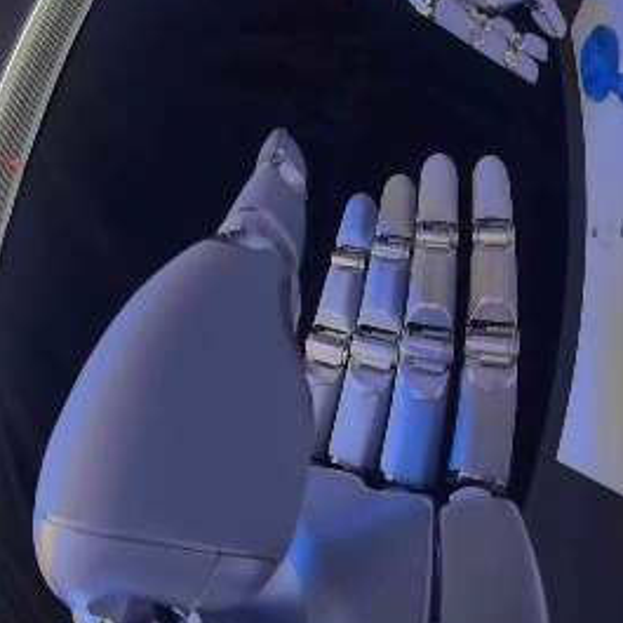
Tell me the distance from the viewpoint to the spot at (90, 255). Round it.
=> 28 inches.
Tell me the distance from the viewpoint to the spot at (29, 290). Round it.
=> 29 inches.
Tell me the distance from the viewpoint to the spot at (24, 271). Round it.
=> 30 inches.
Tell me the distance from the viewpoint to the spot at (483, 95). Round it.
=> 23 inches.
